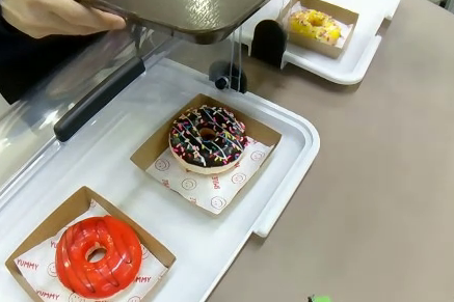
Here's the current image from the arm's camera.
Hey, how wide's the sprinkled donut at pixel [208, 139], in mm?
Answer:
91 mm.
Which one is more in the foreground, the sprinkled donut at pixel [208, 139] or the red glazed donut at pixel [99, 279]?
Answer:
The red glazed donut.
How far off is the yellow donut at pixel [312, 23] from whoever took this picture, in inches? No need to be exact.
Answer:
23 in.
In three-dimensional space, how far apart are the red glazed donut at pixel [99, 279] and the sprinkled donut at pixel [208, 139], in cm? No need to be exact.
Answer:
21 cm.
